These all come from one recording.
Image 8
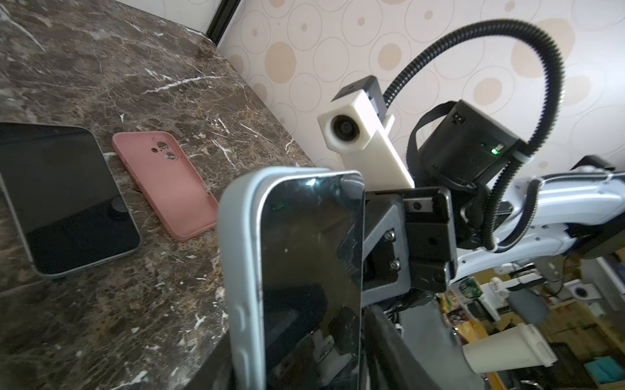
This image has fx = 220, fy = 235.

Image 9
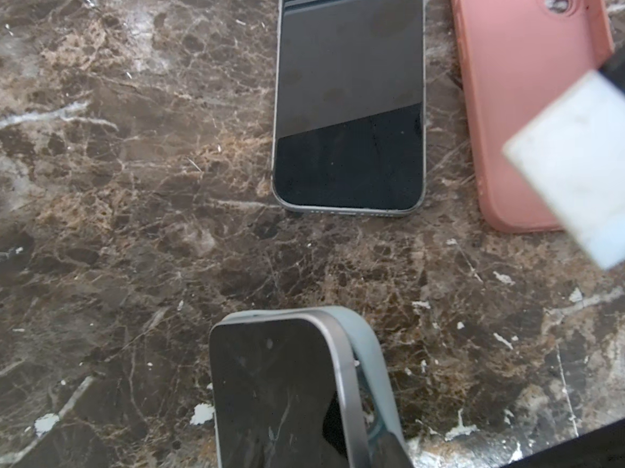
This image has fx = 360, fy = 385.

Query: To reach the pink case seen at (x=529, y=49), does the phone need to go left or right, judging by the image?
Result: Right
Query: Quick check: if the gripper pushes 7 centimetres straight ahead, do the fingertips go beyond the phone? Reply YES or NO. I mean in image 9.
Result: NO
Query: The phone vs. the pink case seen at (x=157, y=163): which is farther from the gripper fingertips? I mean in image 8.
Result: The pink case
